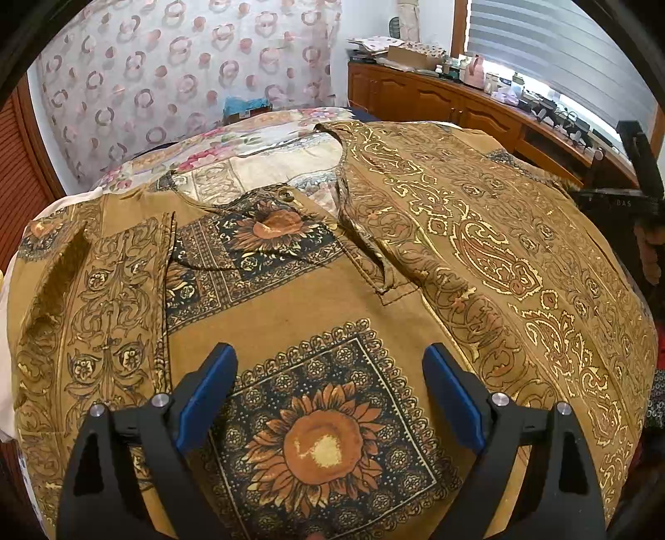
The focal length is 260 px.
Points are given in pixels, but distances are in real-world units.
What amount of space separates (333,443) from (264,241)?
12.0 cm

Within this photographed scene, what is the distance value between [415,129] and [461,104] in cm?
115.0

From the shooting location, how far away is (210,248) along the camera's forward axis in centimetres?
15.7

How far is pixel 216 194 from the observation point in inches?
7.75

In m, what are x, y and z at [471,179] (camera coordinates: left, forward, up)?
(-0.140, 0.211, 0.094)

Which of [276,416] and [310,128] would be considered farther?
[310,128]

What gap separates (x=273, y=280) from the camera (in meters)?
0.140

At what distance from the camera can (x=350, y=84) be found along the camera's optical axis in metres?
1.705

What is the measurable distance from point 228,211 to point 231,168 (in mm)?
74

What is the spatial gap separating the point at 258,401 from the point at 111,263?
154 millimetres

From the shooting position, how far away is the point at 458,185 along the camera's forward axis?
20.3cm

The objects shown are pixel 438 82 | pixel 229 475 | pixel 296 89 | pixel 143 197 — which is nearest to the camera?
pixel 229 475

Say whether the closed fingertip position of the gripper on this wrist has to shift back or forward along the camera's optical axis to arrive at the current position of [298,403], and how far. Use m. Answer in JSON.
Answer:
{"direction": "back", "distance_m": 0.030}

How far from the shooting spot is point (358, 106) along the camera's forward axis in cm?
177.7

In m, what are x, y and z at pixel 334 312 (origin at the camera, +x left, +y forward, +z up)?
(-0.002, 0.128, -0.019)

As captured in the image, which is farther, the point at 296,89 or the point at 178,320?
the point at 296,89

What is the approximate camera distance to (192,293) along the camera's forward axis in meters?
0.135

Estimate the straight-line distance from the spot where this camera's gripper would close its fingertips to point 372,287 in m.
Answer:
0.037

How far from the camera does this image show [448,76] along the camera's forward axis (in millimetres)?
1140

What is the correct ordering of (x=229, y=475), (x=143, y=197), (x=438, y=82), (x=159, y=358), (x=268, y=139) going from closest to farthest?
(x=229, y=475) < (x=159, y=358) < (x=143, y=197) < (x=268, y=139) < (x=438, y=82)

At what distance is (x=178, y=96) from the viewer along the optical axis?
119.4 centimetres

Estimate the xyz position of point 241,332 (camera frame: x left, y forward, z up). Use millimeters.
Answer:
(44, 121, -29)

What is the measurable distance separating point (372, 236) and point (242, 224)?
3.52 inches

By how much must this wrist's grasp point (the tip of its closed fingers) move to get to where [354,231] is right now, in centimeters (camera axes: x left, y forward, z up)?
(-1.5, 2.4, 6.2)

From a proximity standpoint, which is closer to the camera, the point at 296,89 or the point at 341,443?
the point at 341,443

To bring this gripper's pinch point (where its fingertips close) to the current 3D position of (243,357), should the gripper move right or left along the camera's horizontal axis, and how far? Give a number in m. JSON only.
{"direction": "left", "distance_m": 0.041}

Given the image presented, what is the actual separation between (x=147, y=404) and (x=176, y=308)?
7.9 cm
